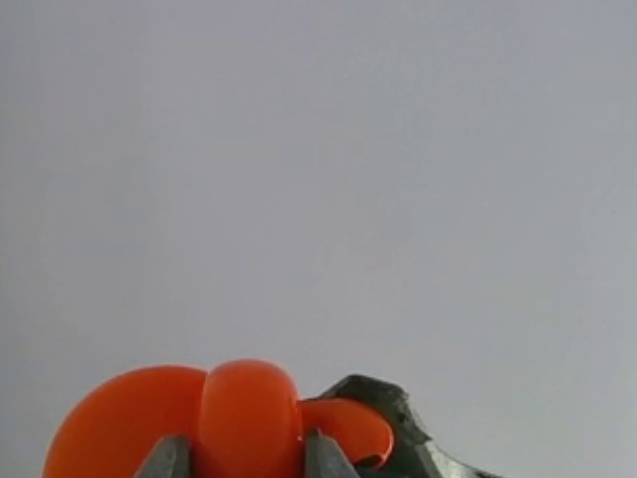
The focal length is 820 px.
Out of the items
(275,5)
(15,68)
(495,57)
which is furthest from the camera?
(495,57)

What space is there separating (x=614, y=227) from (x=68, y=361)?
0.566 metres

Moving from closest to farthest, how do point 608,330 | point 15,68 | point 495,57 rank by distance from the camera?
point 15,68 < point 495,57 < point 608,330

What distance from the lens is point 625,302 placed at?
881mm

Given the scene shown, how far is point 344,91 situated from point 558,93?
21.7 cm

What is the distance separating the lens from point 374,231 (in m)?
0.806

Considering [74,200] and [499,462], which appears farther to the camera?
[499,462]

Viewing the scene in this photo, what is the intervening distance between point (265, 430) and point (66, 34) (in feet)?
2.152

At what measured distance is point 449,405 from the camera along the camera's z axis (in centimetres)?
84.3

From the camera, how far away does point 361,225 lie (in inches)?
31.56

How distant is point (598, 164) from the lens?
33.76 inches

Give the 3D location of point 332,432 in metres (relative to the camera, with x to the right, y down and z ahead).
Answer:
(0.003, 0.039, 0.163)

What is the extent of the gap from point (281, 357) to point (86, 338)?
0.188m

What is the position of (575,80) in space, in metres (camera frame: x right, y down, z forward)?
(0.250, -0.152, 0.842)

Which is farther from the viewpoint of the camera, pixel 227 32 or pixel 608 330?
pixel 608 330

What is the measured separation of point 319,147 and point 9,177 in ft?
0.930

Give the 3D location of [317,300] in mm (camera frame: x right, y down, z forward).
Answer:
(-2, 61, 798)

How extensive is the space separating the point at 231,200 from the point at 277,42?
14.7cm

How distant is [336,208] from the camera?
0.794m

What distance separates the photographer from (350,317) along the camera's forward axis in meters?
0.808

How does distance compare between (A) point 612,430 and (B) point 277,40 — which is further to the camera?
(A) point 612,430

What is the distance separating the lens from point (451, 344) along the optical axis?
2.746 feet

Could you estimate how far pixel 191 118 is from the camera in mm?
754
